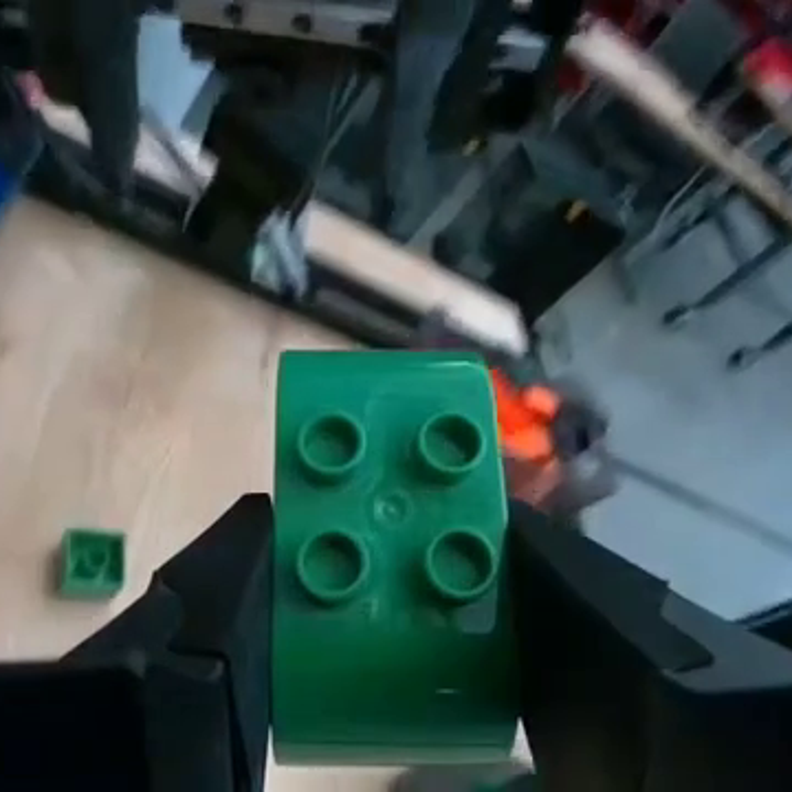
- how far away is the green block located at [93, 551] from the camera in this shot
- 398 millimeters.
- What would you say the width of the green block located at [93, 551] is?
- I'd say 37 millimeters.
